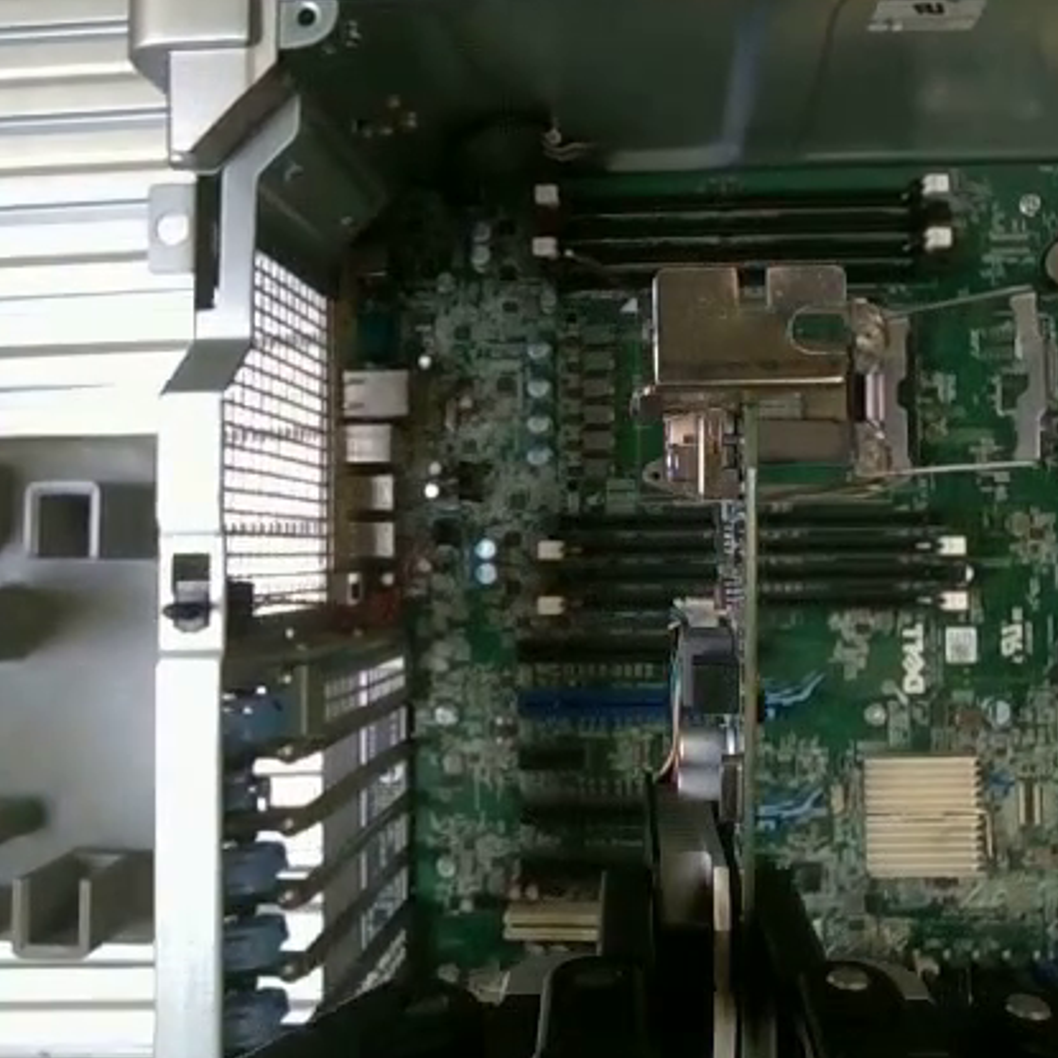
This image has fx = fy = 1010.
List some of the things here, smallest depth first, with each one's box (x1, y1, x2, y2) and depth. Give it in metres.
1. black memory slot: [760, 579, 933, 609]; 0.383 m
2. black memory slot: [760, 520, 951, 551]; 0.385 m
3. black memory slot: [543, 558, 716, 584]; 0.385 m
4. black memory slot: [556, 505, 714, 535]; 0.385 m
5. blue expansion slot: [518, 676, 823, 727]; 0.386 m
6. black memory slot: [563, 235, 920, 275]; 0.389 m

